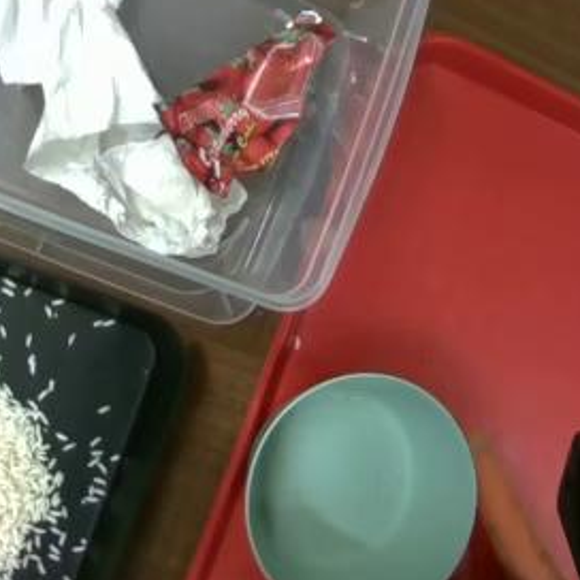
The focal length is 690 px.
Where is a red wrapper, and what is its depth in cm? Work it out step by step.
Position in the image: (227, 122)
Opposite edges: (234, 60), (287, 140)
Span in the image = √((287 - 234)² + (140 - 60)²) = 96 px
True span ≈ 5.2 cm
Distance from the camera = focal length × true span / span in the image = 690 × 5.2 / 96 = 37.4 cm
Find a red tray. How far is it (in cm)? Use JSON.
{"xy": [559, 274], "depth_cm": 42.1}
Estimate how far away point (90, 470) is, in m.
0.351
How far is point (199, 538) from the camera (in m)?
0.362
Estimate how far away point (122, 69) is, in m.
0.331
